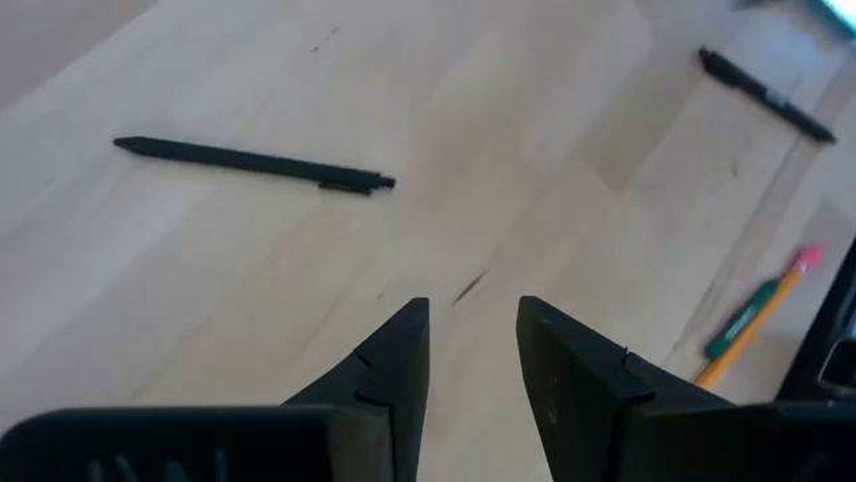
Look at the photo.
Prompt: Which gripper-frame move puts the fingers right at the black pen at pixel (726, 72)?
A) left: 22 cm, up: 7 cm and forward: 27 cm
B) right: 22 cm, up: 7 cm and forward: 27 cm
C) right: 22 cm, down: 7 cm and forward: 27 cm
D) left: 22 cm, down: 7 cm and forward: 27 cm
Response: B) right: 22 cm, up: 7 cm and forward: 27 cm

Prompt: How far should the hand move laterally to line up with the orange pencil?
A) right: 28 cm
B) left: 28 cm
Response: A) right: 28 cm

Prompt: Along the approach axis only, how far from the fingertips to the orange pencil?
A) 14 cm
B) 33 cm
C) 52 cm
D) 22 cm
Response: D) 22 cm

